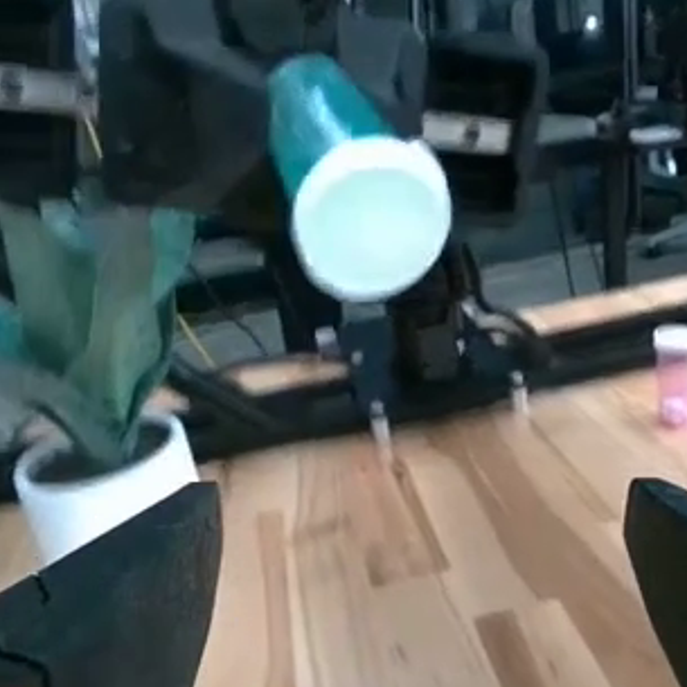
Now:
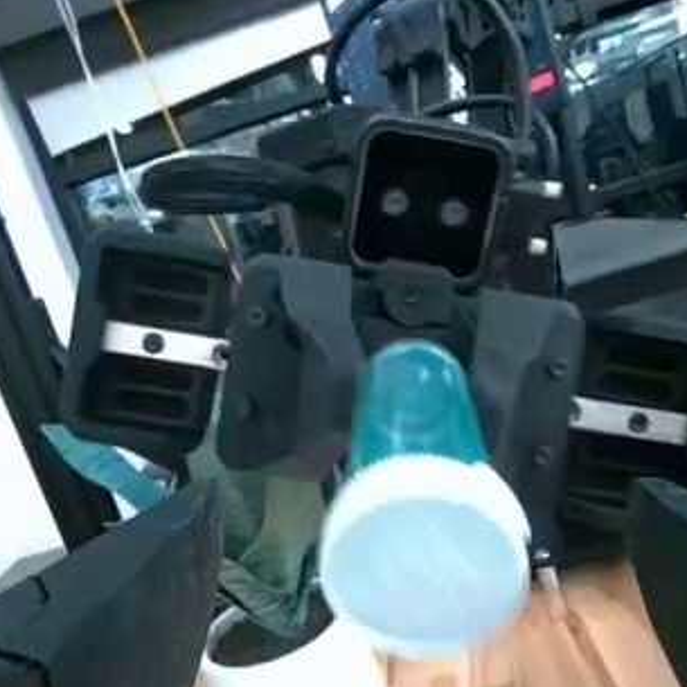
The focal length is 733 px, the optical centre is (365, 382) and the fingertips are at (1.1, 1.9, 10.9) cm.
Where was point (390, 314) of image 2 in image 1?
[248, 42]
